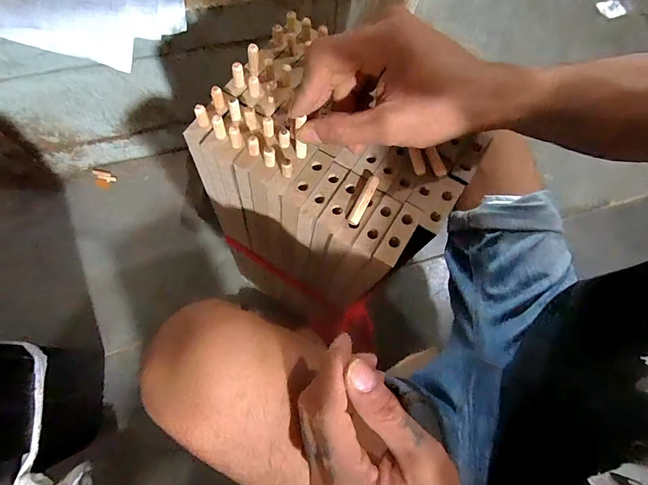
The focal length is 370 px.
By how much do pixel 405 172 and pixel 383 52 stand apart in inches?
3.93

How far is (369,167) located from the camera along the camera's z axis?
11.16 inches

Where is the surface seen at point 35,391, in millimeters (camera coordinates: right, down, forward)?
(-334, 173, 394)

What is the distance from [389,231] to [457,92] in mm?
96

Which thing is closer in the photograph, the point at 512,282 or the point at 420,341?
the point at 512,282

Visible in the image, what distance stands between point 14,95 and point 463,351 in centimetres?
77.4

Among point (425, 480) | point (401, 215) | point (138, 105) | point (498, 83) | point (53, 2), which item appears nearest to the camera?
point (425, 480)

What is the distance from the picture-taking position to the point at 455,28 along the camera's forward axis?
1.178 metres

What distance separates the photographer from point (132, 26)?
19.25 inches

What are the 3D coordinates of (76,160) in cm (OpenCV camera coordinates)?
(-51.9, -17.3, 72.2)

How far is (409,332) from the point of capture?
0.731 meters

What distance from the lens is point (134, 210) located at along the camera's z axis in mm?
739

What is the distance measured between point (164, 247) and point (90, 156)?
25.0 centimetres

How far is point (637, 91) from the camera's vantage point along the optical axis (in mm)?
278

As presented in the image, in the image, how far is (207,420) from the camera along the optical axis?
205mm

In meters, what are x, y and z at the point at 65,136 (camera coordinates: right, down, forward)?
(-0.497, -0.204, 0.660)

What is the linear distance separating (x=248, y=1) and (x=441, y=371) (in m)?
0.590

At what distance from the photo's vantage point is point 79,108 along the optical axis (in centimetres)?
61.2

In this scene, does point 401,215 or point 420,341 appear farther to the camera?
point 420,341

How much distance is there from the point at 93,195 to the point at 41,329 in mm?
283

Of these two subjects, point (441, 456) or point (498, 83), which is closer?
point (441, 456)

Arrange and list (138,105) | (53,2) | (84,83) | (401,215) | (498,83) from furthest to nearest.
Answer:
(138,105) → (84,83) → (53,2) → (401,215) → (498,83)

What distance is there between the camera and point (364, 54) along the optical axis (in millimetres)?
206
